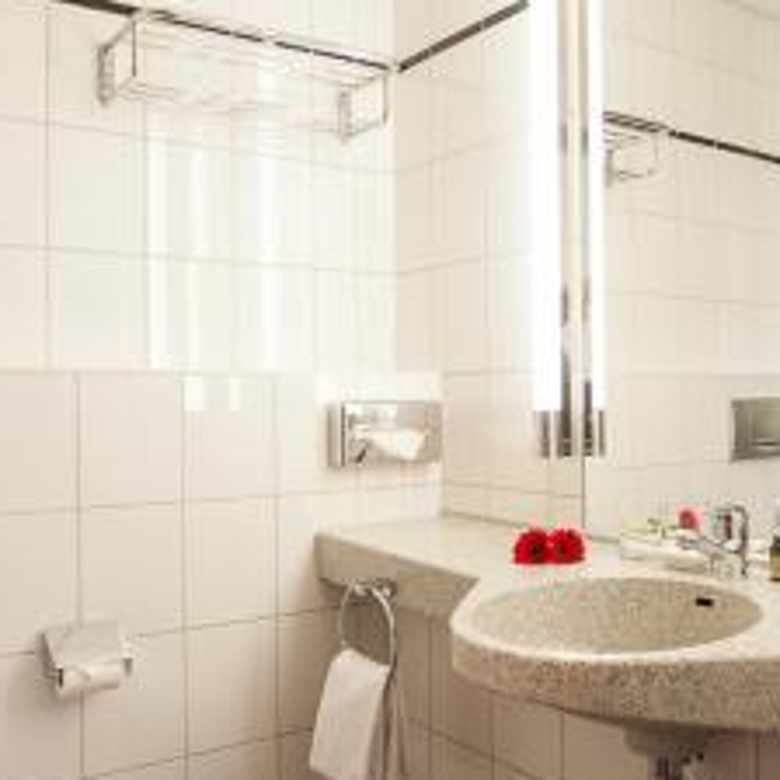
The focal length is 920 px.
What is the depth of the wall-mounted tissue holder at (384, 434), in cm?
206.8
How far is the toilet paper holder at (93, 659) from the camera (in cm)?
167.8
